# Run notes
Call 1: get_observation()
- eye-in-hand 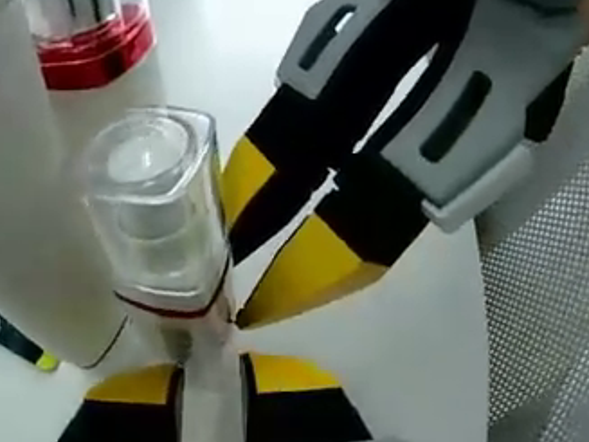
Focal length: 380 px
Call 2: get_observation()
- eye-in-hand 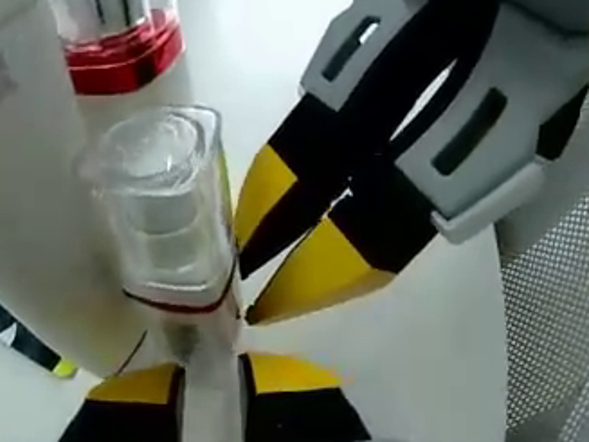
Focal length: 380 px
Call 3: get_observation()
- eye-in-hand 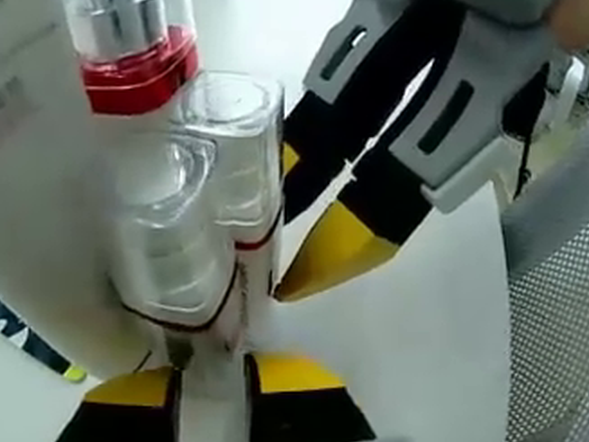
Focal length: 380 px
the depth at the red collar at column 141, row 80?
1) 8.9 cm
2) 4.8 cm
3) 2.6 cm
1
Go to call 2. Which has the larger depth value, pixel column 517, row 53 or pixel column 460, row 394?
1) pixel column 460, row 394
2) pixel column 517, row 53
1
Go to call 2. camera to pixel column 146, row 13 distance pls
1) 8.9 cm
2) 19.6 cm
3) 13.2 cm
1
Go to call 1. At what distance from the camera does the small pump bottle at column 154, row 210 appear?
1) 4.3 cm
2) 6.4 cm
2
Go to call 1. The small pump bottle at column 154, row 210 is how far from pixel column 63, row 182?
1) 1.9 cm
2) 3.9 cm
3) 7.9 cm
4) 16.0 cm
2
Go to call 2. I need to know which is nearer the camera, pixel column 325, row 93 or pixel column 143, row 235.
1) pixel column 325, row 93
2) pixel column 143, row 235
2
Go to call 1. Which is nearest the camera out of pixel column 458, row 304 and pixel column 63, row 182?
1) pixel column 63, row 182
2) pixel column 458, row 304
1
